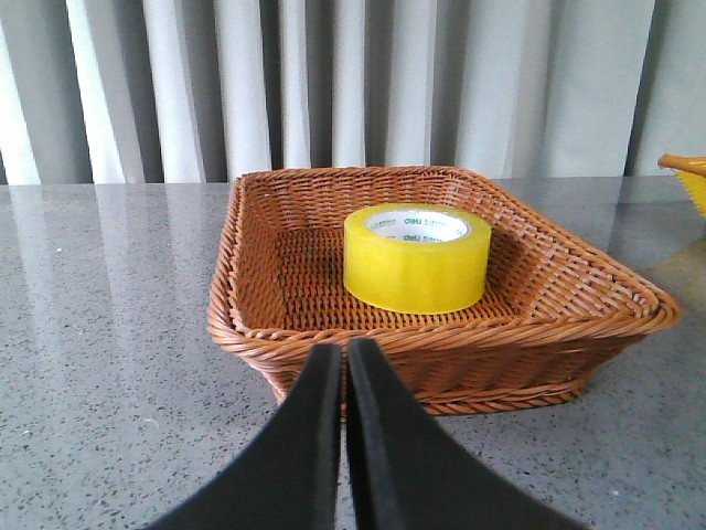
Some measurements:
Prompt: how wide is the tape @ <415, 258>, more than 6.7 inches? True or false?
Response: False.

